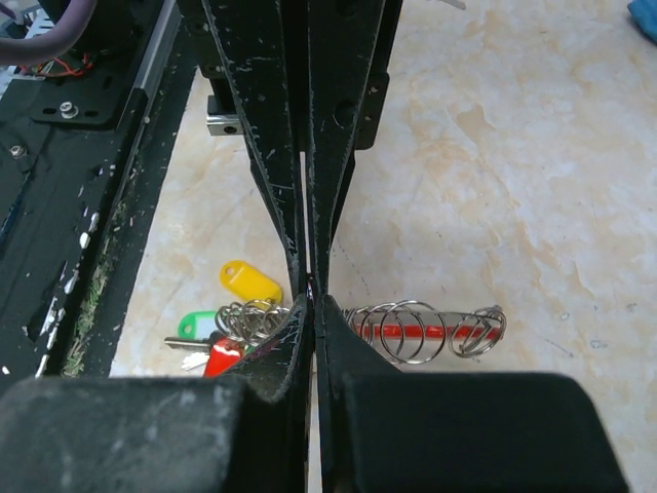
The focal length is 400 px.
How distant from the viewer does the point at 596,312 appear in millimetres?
264

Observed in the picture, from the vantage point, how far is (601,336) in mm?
258

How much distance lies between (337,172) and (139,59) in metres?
0.311

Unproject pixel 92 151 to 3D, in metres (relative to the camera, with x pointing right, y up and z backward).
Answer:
(-0.189, 0.079, -0.319)

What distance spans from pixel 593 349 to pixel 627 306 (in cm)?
4.1

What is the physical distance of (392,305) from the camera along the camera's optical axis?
26.0 cm

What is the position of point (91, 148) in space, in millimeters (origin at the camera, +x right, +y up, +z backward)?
(-190, 82, -321)

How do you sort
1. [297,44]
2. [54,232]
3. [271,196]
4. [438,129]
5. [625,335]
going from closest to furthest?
[297,44]
[271,196]
[625,335]
[54,232]
[438,129]

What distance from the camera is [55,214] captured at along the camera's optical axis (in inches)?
11.68

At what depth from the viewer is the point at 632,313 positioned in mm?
263

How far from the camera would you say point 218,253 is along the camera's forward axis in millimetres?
285

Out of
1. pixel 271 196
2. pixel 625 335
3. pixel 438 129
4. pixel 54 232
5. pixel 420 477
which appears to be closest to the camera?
pixel 420 477

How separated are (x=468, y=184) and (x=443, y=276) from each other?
3.13 inches

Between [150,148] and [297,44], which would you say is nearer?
[297,44]

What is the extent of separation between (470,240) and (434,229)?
2.6cm

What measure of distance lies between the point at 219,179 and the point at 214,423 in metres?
0.294

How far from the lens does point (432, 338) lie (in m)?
0.253

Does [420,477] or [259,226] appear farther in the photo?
[259,226]

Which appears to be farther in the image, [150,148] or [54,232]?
[150,148]

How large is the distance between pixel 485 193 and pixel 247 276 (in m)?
0.185

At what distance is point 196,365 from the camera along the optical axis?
25.3 centimetres

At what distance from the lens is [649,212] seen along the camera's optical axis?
0.294 metres

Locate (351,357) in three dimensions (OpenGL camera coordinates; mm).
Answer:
(5, -24, -89)
